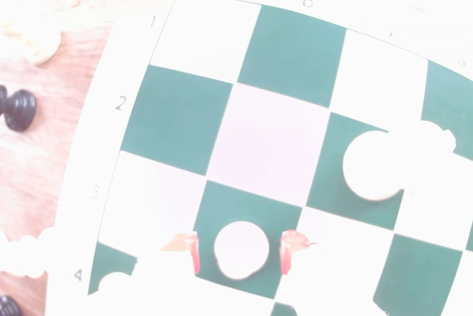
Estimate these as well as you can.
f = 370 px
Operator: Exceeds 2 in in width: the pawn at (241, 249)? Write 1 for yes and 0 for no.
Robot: 0
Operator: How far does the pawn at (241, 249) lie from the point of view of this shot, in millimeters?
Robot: 128 mm
